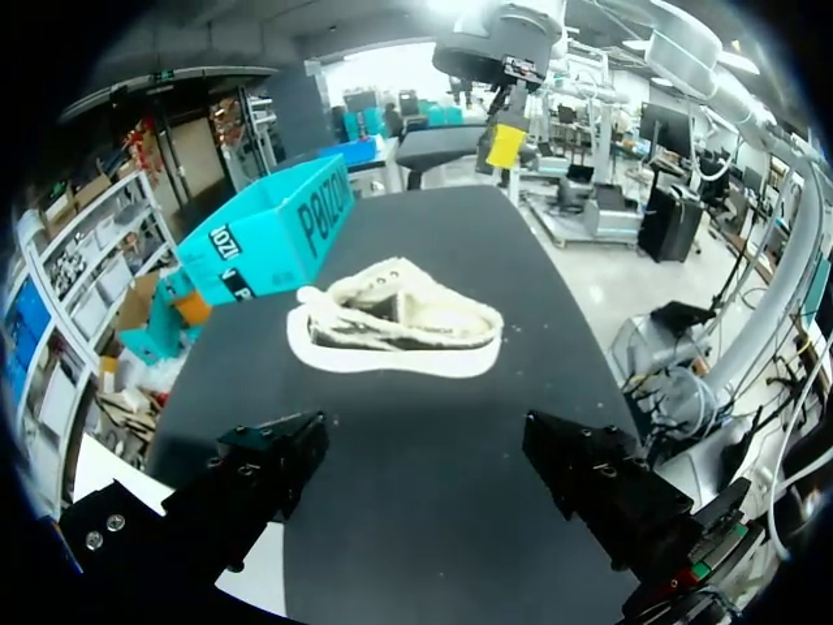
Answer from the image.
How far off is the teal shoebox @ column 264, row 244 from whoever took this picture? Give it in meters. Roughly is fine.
~0.38 meters.
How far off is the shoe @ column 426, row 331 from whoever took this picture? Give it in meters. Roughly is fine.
~0.31 meters.
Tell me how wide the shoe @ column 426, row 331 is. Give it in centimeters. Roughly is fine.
~12 centimeters.
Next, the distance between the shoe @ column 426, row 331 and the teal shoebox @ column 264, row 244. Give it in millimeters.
~305 millimeters.
